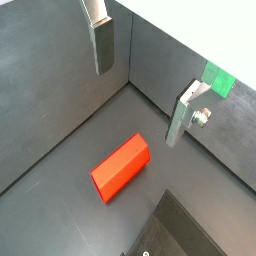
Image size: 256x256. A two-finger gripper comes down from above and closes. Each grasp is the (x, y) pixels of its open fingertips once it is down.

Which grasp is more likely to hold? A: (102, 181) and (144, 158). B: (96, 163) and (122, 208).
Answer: B

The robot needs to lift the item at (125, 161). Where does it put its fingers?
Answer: [[108, 152], [140, 190]]

